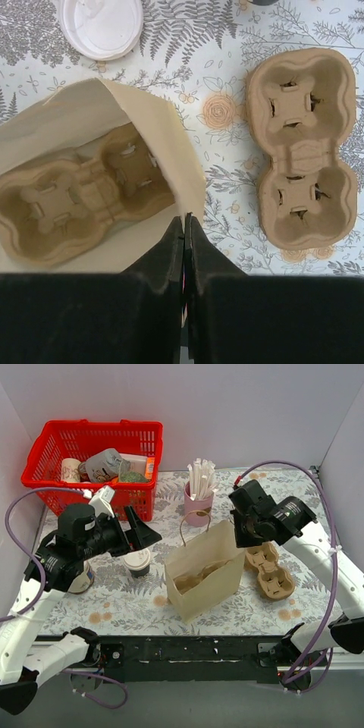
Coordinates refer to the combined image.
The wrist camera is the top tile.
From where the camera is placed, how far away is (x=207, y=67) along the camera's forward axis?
1.161 feet

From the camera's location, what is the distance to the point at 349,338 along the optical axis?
0.096ft

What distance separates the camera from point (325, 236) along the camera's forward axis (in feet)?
1.104

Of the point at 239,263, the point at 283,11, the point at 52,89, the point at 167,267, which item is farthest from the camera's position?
the point at 239,263

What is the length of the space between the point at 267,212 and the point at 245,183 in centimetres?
6.9

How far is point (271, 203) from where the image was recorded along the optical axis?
12.98 inches

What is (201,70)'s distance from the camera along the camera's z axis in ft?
1.167

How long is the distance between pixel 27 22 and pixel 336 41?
1.179 ft

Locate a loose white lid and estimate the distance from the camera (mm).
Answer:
[101, 26], 336 mm

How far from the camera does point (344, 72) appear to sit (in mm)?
288

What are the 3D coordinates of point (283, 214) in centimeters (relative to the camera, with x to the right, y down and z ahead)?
(12.7, 4.1, 37.1)

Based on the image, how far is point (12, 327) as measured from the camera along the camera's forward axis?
0.031 meters

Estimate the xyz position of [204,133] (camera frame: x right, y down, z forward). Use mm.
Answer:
(29, -61, 376)

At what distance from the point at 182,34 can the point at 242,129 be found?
0.431ft

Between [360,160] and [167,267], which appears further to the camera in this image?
[360,160]

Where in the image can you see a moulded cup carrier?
[74, 201]

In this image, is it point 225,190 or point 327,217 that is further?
point 225,190

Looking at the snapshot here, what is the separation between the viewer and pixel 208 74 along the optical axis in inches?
14.01

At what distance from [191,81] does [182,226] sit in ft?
0.884
